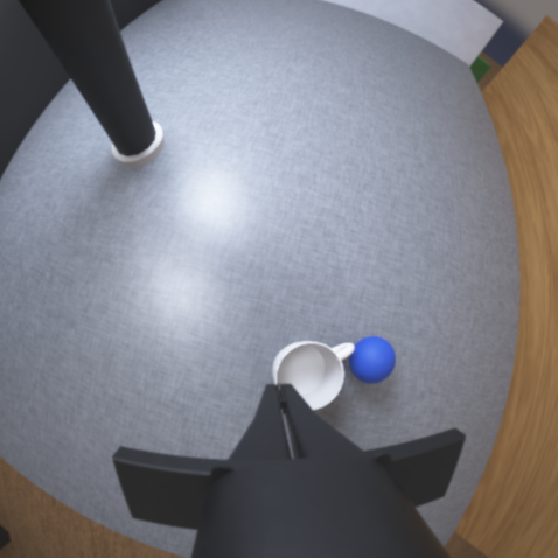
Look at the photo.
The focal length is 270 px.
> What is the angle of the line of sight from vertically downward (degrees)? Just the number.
13
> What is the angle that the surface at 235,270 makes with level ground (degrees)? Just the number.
0
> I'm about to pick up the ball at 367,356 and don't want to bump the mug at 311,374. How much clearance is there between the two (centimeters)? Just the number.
0.5
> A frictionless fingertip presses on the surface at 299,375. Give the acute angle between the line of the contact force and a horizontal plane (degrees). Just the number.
90
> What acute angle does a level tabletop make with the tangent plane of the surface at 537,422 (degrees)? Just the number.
90
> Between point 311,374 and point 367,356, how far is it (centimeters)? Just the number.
7.6
